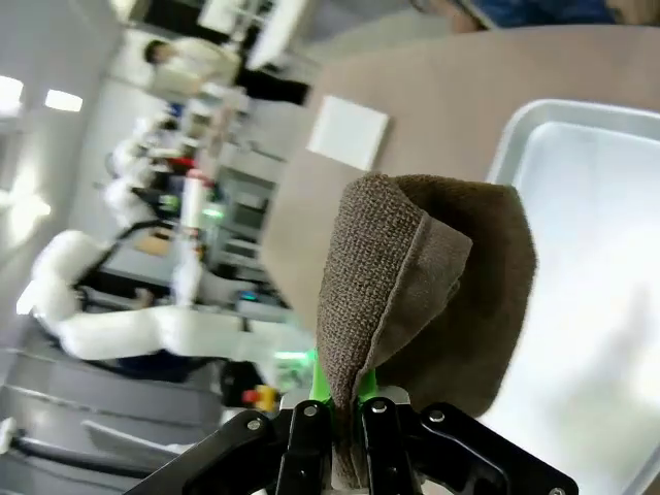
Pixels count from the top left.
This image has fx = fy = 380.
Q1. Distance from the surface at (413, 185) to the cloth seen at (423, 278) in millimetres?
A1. 33

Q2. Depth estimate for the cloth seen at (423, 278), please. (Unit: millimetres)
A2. 110

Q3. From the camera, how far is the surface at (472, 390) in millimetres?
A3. 151

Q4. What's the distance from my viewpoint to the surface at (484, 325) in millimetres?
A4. 144

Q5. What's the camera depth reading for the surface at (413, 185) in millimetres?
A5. 122

